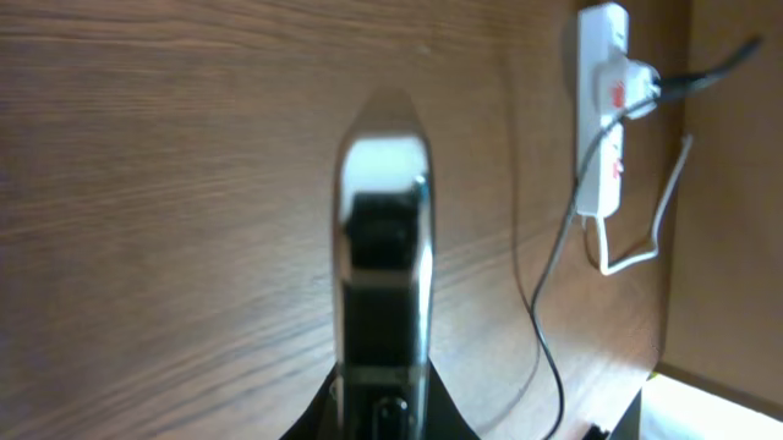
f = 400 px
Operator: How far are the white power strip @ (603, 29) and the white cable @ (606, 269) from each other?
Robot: 10.4 inches.
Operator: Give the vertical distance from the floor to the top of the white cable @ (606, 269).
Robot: 0.7 inches.
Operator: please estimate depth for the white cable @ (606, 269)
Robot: 18.6 inches.
